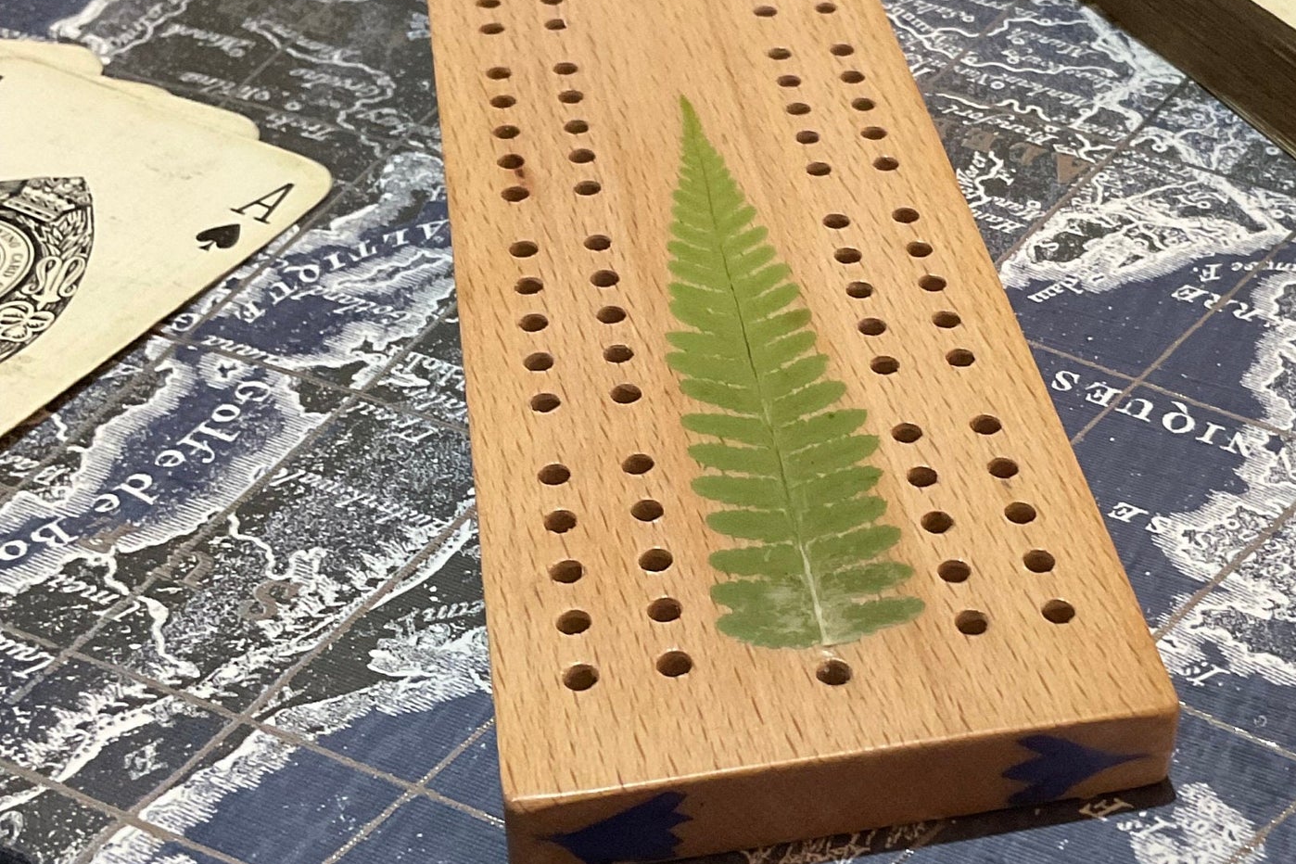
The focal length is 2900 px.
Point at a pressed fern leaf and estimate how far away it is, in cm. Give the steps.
Pixel: (770, 430)
Opposite edges: (684, 103), (833, 641)
Size in the image = √((833 − 684)² + (641 − 103)²) = 558 px
Real size ≈ 7.4 cm
Distance from the camera = focal length × real size / size in the image = 2900 × 7.4 / 558 = 38.5 cm
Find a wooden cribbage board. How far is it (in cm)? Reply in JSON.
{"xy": [600, 336], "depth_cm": 39.7}
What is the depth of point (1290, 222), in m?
0.444
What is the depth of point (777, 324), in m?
0.399
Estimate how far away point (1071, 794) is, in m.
0.363
